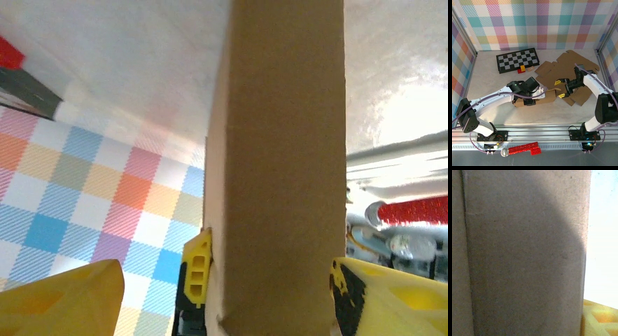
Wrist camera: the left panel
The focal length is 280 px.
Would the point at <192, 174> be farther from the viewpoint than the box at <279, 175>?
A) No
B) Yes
B
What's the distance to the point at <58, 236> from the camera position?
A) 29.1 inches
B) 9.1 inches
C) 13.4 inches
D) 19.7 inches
A
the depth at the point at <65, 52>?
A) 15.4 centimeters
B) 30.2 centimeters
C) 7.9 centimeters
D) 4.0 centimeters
B
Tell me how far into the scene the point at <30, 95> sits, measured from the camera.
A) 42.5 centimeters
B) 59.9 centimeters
A
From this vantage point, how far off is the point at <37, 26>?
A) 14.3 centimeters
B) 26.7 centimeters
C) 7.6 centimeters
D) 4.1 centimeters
B
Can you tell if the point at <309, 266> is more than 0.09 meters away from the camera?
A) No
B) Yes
B
